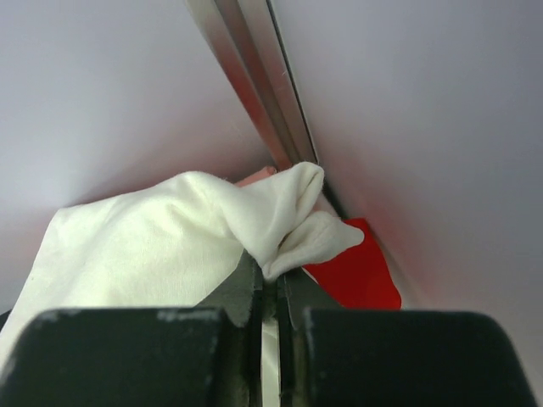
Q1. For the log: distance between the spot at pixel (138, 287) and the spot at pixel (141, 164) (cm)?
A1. 10.7 cm.

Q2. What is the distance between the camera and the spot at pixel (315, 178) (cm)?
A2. 12.0 cm.

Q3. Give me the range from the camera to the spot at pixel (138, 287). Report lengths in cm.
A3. 15.2 cm.

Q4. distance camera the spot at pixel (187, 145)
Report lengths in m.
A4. 0.234 m.

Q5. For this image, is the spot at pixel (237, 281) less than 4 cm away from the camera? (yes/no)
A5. No.

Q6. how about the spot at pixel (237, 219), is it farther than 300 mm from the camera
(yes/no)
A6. No.

